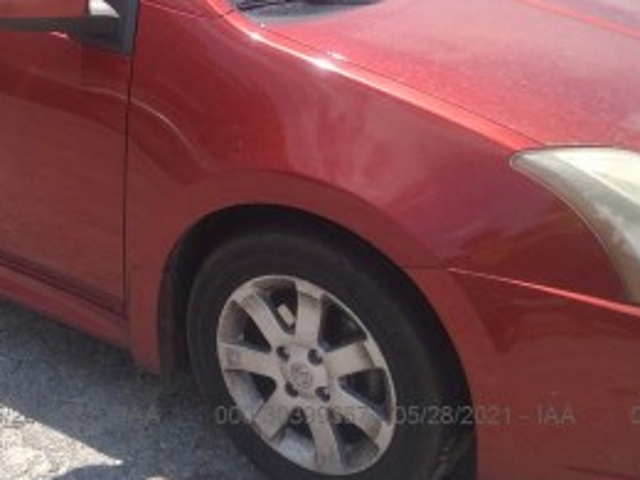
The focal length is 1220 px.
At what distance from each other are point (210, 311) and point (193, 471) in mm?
426

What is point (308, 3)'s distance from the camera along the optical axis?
280 cm

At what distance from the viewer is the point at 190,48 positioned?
2.66 meters

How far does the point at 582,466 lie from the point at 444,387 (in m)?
0.31

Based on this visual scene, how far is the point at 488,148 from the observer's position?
7.94 ft

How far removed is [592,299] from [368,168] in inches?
19.4

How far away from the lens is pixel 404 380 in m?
2.60

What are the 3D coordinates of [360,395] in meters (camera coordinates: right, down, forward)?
(0.08, 0.33, 2.72)

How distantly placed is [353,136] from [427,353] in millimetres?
467

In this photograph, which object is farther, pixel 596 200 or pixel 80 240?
pixel 80 240

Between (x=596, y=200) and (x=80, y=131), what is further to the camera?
(x=80, y=131)

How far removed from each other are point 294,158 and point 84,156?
2.00 feet

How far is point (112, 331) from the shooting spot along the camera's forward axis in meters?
3.04

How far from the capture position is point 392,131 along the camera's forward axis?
2.47 meters

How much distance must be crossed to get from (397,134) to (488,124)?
18cm

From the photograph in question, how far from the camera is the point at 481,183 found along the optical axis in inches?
95.1

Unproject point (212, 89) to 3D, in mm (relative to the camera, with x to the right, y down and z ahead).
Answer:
(-234, -328, 2634)

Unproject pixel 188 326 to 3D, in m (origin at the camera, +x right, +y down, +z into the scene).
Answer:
(-0.31, 0.20, 2.91)

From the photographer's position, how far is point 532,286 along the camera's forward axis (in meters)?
2.41

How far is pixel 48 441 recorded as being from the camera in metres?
3.06
